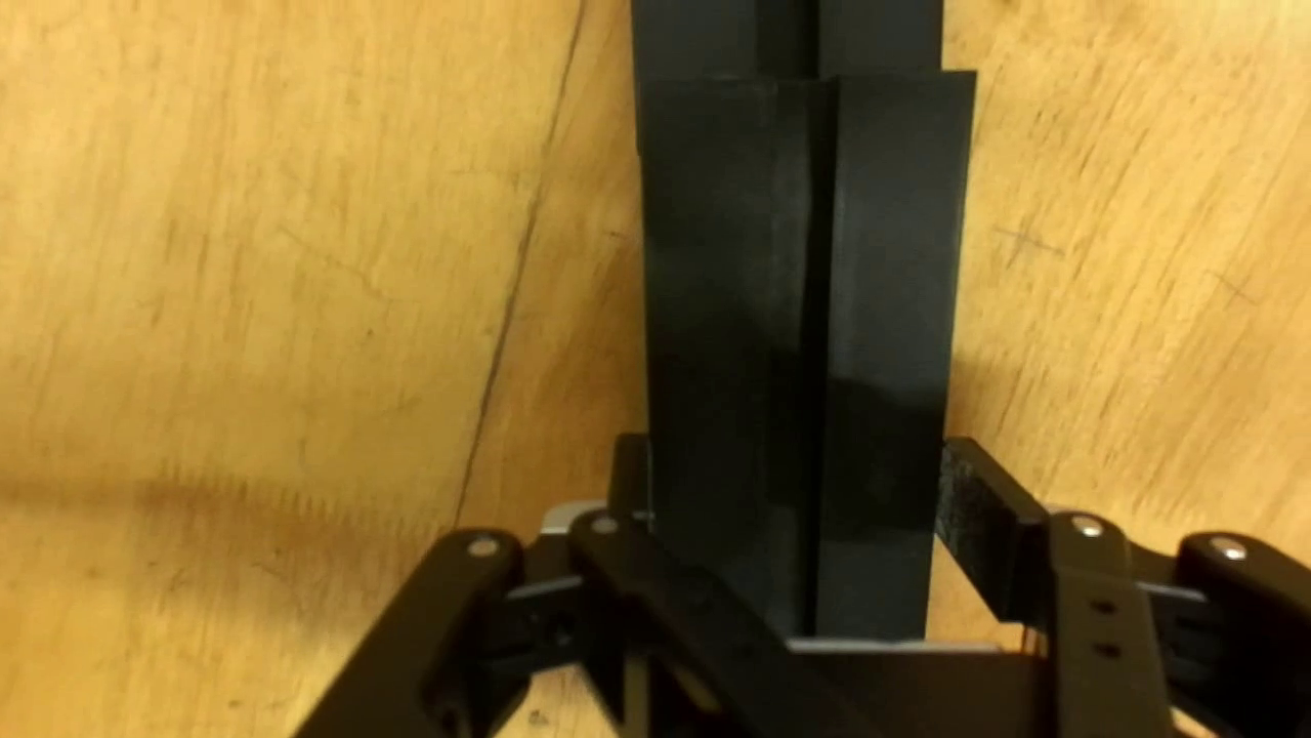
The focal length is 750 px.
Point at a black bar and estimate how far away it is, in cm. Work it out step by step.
Position in the image: (903, 111)
Edge pixels: (829, 349), (949, 357)
Size in the image = √((949 - 829)² + (357 - 349)²) = 120 px
True size ≈ 2.5 cm
Distance from the camera = focal length × true size / size in the image = 750 × 2.5 / 120 = 15.6 cm
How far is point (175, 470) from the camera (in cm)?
18.2
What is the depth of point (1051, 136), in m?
0.173
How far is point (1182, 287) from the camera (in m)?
0.180
